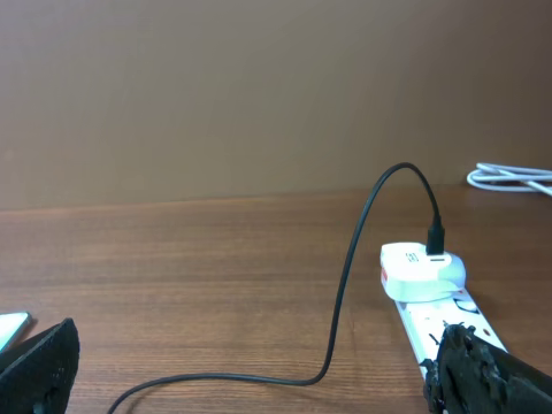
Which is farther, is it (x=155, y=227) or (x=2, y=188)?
(x=2, y=188)

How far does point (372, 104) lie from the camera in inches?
22.60

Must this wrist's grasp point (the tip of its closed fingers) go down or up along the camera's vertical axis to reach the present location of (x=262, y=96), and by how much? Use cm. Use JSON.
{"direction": "up", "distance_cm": 20.3}

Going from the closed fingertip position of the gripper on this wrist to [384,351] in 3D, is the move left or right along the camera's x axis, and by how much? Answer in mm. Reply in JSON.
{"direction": "right", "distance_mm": 96}

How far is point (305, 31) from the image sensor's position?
20.74 inches

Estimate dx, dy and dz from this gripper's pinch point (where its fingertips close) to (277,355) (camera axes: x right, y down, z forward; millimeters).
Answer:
(6, 93, 225)

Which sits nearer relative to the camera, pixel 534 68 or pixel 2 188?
pixel 534 68

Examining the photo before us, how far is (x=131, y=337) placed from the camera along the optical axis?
1.139 feet

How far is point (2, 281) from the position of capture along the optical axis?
43.9 cm

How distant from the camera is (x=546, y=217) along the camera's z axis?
1.660ft

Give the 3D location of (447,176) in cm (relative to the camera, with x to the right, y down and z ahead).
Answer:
(28.3, -5.0, 62.7)

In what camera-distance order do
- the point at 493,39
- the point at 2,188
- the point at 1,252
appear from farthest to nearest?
the point at 2,188, the point at 493,39, the point at 1,252

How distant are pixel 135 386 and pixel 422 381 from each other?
22.8 centimetres

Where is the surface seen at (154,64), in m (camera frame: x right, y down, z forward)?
(-0.180, -0.210, 0.542)

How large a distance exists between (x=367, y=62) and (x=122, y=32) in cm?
35.6

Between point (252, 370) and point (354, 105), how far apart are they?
0.419 m

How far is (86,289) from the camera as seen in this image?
417 mm

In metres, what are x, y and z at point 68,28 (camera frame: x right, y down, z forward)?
(-0.298, -0.257, 0.517)

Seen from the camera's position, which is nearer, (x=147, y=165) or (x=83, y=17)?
(x=83, y=17)

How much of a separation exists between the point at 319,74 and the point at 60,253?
1.459 ft

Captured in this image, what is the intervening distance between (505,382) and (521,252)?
436mm

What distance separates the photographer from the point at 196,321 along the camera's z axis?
36.2 cm

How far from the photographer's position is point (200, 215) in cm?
56.8

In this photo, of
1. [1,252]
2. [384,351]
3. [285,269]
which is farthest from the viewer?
[1,252]

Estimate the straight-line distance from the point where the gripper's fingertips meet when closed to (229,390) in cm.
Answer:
22.8

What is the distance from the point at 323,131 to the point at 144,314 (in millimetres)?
378

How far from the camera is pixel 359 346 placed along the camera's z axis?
0.326 m
